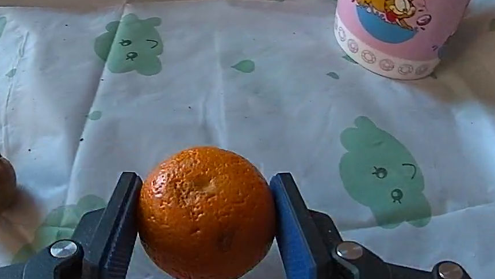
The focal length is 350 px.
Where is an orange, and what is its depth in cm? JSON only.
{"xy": [207, 214], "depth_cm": 9.4}
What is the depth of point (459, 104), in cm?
18.5
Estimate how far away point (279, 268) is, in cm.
12.5
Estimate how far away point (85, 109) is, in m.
0.18
